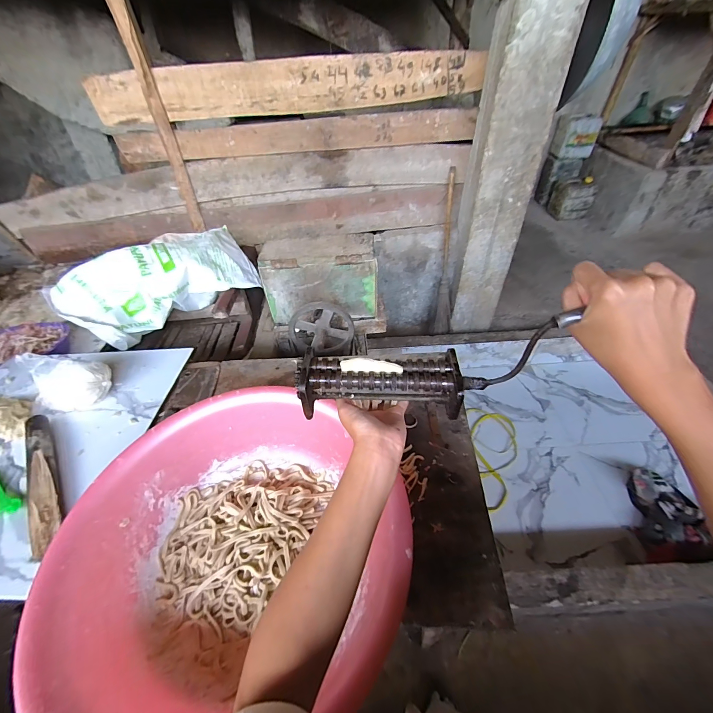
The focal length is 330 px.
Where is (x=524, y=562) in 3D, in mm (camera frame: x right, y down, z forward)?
(577, 708, 1121)

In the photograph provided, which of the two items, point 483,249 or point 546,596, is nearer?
point 546,596

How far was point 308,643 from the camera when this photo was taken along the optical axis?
9.75 inches

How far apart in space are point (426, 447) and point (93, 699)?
47.7 cm

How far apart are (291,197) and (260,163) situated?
7.59 inches

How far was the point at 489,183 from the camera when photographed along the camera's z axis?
1390 millimetres

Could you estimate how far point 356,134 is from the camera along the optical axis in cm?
142.3

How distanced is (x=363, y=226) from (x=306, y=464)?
4.800 ft

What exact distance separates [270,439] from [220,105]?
1433mm

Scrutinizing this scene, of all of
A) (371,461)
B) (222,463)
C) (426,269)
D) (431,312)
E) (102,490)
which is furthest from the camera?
(431,312)

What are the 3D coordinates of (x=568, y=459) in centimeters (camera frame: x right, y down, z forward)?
(89.0, 43.2, 137.2)

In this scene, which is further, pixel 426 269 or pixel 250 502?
pixel 426 269

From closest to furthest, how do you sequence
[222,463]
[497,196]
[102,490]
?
[102,490] → [222,463] → [497,196]

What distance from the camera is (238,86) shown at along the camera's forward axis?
4.202 feet

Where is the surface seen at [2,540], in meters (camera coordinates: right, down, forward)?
(-0.543, 0.281, 0.500)

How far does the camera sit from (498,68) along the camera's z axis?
1.157 meters

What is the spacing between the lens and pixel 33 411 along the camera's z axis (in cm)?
67.8

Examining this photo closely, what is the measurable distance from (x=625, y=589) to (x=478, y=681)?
49.7 centimetres

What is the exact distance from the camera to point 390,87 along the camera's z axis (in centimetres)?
132.8

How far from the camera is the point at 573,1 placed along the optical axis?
3.307ft

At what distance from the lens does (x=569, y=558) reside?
1.142m

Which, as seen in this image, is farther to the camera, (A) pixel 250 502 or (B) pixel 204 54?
(B) pixel 204 54

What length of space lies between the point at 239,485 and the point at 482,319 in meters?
1.668
